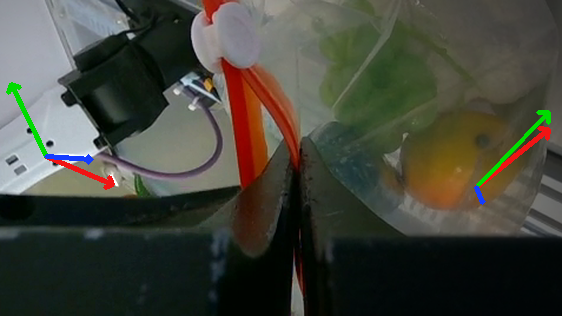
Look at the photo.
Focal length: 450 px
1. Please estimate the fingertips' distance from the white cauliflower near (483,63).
Around 179 millimetres, I'd say.
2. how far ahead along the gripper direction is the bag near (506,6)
It's 132 millimetres.
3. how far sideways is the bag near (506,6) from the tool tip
Just about 136 millimetres to the right.
